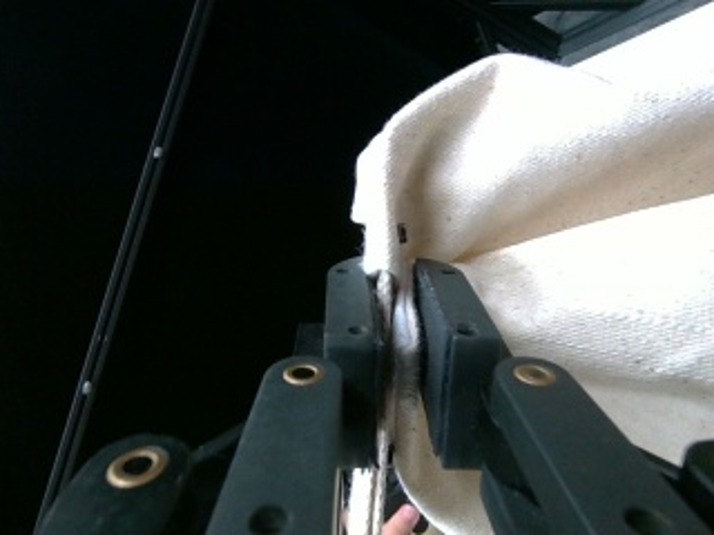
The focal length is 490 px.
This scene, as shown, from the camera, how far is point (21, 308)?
3.199 ft

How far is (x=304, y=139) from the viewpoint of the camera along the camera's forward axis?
129.5 cm

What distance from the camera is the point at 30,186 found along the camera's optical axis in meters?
0.983

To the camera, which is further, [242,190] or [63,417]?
[242,190]

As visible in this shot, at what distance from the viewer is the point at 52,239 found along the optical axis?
100.2 centimetres

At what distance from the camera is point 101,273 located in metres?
1.043

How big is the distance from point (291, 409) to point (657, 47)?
20.77 inches

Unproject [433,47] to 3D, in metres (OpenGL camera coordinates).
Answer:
(0.241, 0.690, -1.520)

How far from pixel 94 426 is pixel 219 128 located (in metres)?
0.738

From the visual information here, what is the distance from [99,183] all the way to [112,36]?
33.2cm

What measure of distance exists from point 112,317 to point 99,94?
0.489 meters

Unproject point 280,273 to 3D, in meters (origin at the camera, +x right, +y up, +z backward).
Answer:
(-0.198, -0.014, -1.250)

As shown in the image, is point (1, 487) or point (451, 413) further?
point (1, 487)

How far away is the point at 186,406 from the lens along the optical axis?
3.702 ft

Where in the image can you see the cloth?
(592, 277)

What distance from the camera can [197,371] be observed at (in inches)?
44.96

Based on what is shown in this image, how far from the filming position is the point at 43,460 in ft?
3.261

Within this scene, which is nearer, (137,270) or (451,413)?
(451,413)
